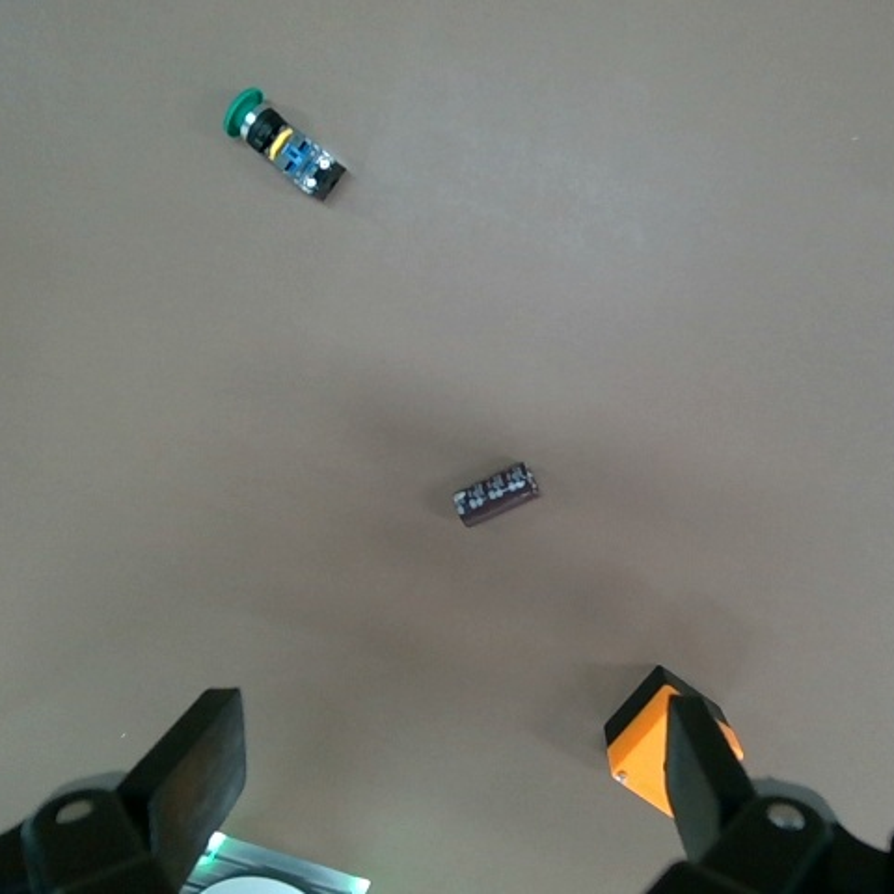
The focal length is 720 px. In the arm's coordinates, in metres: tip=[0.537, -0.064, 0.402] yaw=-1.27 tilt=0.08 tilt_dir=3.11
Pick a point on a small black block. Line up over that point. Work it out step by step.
Small black block: at (496, 496)
Where the gripper would land: (503, 427)
Error right in the image ~ -0.006 m
Error up in the image ~ -0.049 m
Image right, in the arm's axes = (cos(yaw), sin(yaw)) = (cos(-1.27), sin(-1.27)) = (0.296, -0.955)
Image up, in the arm's axes = (-sin(yaw), cos(yaw)) = (0.955, 0.296)
Move = error right * image right + error up * image up = -0.006 * (0.296, -0.955) + (-0.049) * (0.955, 0.296) = (-0.049, -0.009) m
Goal = tip + move = (0.537, -0.064) + (-0.049, -0.009) = (0.488, -0.073) m
Length of the move = sqrt((-0.049)**2 + (-0.009)**2) = 0.050 m
Already lined up (within 0.02 m)? 0.050 >= 0.02, so no
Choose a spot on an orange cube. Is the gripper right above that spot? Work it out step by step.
Orange cube: at (639, 755)
Where the gripper would land: (503, 427)
Error right in the image ~ 0.102 m
Error up in the image ~ -0.248 m
Image right, in the arm's axes = (cos(yaw), sin(yaw)) = (cos(-1.27), sin(-1.27)) = (0.296, -0.955)
Image up, in the arm's axes = (-sin(yaw), cos(yaw)) = (0.955, 0.296)
Move = error right * image right + error up * image up = 0.102 * (0.296, -0.955) + (-0.248) * (0.955, 0.296) = (-0.207, -0.171) m
Goal = tip + move = (0.537, -0.064) + (-0.207, -0.171) = (0.330, -0.235) m
Length of the move = sqrt((-0.207)**2 + (-0.171)**2) = 0.268 m
Lined up (within 0.02 m)? 0.268 >= 0.02, so no
